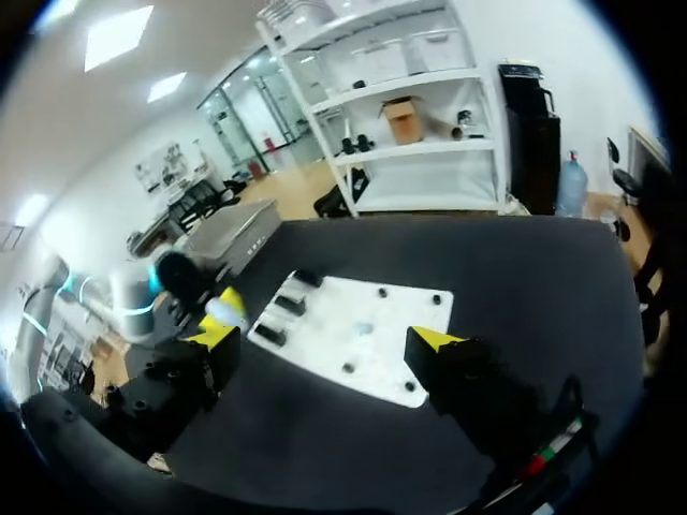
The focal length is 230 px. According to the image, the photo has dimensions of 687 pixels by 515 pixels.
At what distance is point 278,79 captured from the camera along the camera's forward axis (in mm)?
2522

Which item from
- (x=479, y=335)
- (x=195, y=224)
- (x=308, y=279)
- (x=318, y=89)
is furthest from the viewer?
(x=195, y=224)

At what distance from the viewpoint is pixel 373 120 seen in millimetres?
1570

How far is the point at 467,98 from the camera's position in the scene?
110.4 cm

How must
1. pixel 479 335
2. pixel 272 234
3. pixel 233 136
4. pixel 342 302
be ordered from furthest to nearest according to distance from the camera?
pixel 233 136
pixel 272 234
pixel 342 302
pixel 479 335

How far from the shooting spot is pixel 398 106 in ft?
3.492

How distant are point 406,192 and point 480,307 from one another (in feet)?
5.050

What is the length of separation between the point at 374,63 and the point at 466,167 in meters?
1.118

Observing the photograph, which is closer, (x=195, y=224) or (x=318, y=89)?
(x=318, y=89)

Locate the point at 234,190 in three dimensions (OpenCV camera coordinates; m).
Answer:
(-1.877, -1.177, 4.072)

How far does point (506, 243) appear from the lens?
291mm

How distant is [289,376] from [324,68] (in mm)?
1985

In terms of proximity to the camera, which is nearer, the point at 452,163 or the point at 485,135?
the point at 485,135

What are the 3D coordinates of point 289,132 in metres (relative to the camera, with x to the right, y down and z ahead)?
(-0.600, -1.726, 2.969)

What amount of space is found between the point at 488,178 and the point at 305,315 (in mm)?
1733

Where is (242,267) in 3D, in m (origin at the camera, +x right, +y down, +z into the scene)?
(-0.221, 0.043, 0.538)

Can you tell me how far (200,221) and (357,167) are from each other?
85.12 inches

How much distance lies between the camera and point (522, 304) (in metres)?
0.212

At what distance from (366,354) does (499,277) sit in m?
0.218

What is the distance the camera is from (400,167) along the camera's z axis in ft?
6.163

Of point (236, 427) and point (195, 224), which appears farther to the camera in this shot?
point (195, 224)

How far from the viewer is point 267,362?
30.8cm

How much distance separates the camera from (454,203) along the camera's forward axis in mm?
1335
